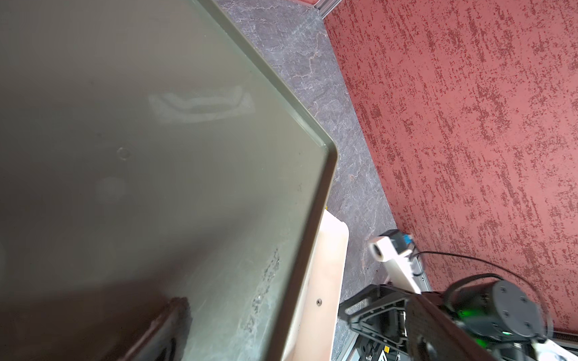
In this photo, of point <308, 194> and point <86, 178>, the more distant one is point <308, 194>.
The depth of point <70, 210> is 8 cm.
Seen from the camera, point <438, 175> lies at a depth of 63 cm.
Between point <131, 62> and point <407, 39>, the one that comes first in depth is point <131, 62>.
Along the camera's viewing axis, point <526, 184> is 51 cm out.
